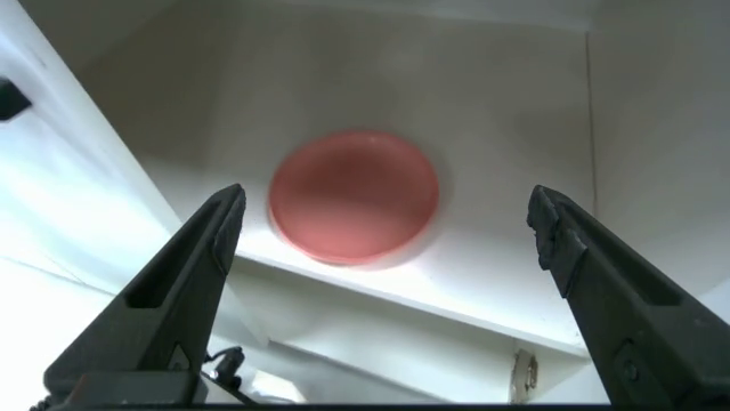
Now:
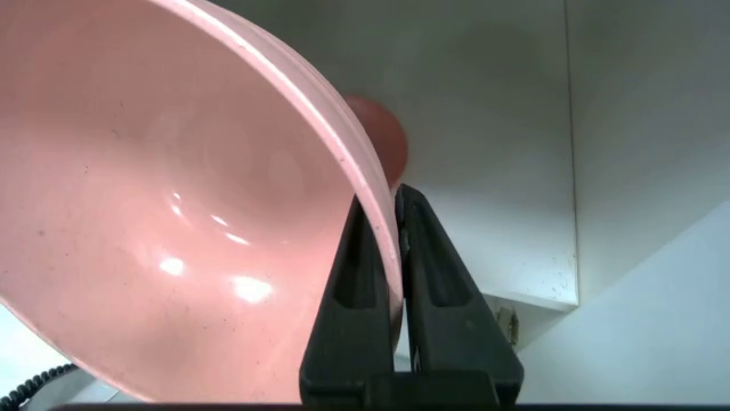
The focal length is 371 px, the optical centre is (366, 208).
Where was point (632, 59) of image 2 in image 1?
[657, 121]
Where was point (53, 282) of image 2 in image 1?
hidden
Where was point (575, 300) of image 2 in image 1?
hidden
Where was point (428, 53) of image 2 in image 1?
[459, 100]
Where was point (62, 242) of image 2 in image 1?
hidden
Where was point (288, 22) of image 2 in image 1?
[327, 65]
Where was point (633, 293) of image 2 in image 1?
hidden
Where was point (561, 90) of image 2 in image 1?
[587, 142]
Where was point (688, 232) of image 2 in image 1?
[716, 291]
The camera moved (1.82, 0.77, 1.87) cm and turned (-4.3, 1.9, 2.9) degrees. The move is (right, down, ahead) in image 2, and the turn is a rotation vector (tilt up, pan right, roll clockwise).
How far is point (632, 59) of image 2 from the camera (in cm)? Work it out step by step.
In image 1: (657, 121)
Lens distortion: small
Without the rotation = (657, 121) rotated by (4.3, -1.9, -2.9) degrees = (638, 79)
Parallax in y = 79 - 59 = 20 px
Pixels from centre = 79 - 208 = -129 px
Depth = (focal length · move down - pixels from centre · move ahead) / parallax = (371 · 0.77 - (-129) · 1.87) / 20 = (285.67 - (-241.23)) / 20 = 526.9 / 20 = 26.3 cm
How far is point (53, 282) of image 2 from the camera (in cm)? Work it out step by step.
In image 1: hidden, so can't triangulate
Depth ≈ 13.5 cm
